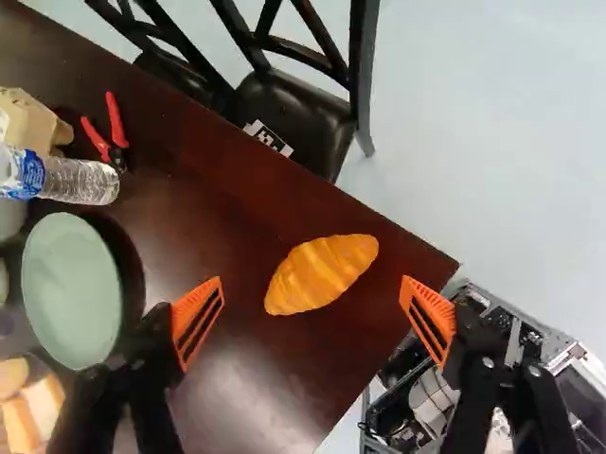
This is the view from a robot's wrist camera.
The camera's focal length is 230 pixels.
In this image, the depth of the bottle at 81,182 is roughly 29.1 centimeters.
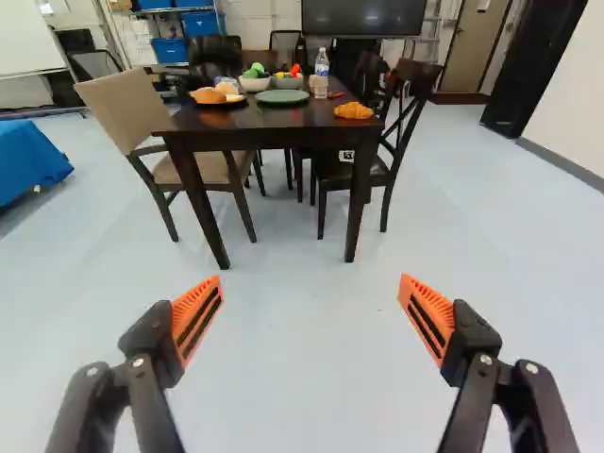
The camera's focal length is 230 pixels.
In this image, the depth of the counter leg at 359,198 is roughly 96.0 centimeters.
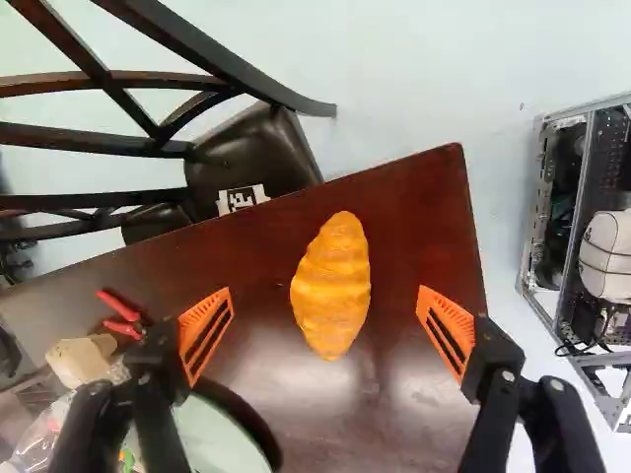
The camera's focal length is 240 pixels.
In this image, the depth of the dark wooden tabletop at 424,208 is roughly 17.0 centimeters.
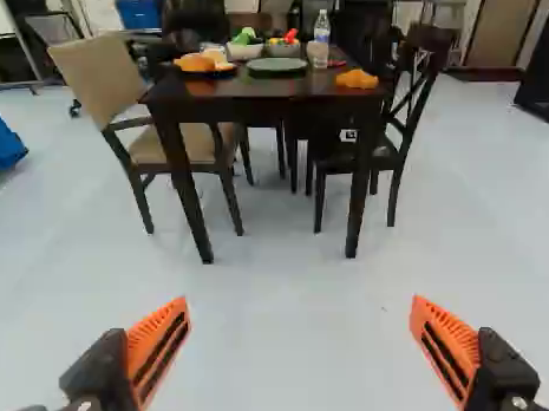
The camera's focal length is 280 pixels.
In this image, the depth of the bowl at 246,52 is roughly 134.3 centimeters.
